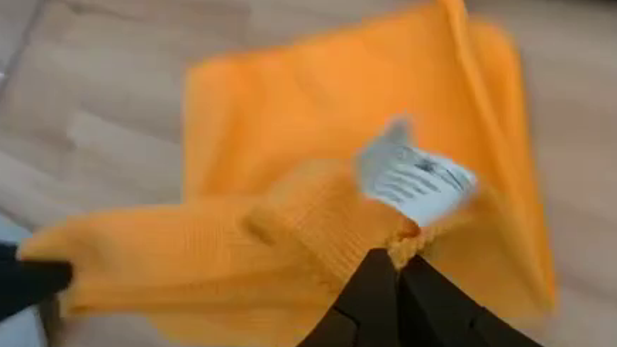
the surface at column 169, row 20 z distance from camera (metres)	0.317
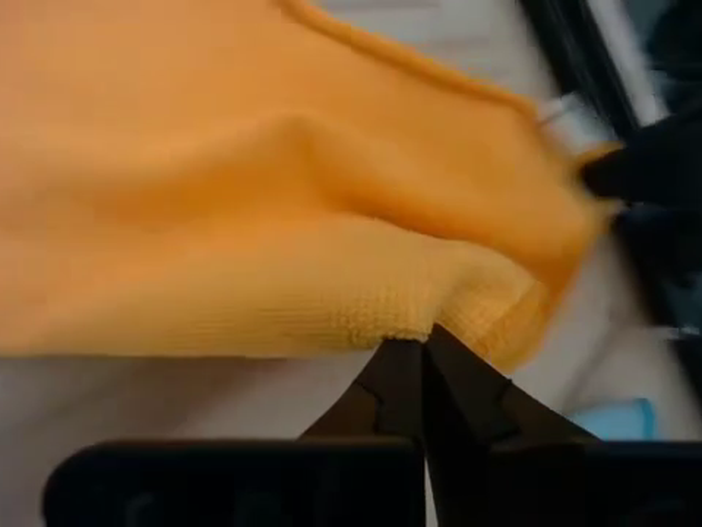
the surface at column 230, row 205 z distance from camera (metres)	0.180
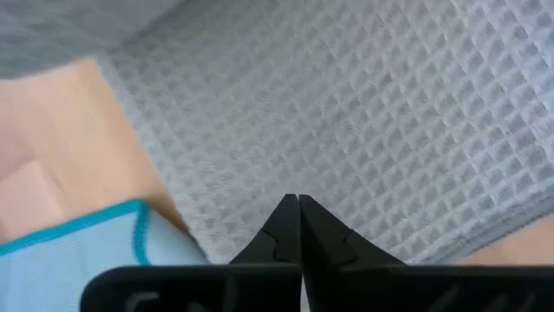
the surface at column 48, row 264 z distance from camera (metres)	0.152
